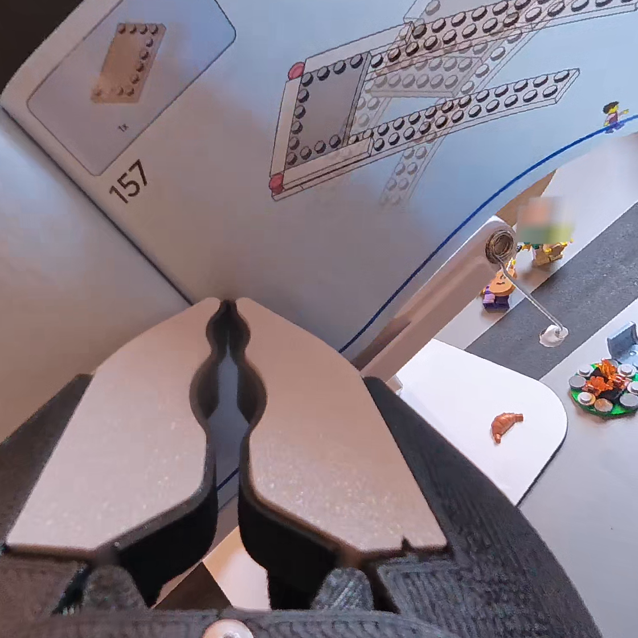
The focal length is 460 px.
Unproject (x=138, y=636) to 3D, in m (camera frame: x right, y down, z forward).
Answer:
(-0.020, 0.035, 0.046)

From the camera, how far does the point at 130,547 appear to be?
5.9 centimetres

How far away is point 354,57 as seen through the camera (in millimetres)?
132

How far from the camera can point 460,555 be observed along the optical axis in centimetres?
6.7

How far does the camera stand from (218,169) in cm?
12.8

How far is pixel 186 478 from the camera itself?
0.229ft

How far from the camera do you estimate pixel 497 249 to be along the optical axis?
6.57 inches

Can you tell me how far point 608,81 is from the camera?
146mm

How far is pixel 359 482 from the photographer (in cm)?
7.5

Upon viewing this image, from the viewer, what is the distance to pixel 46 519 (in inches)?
2.34
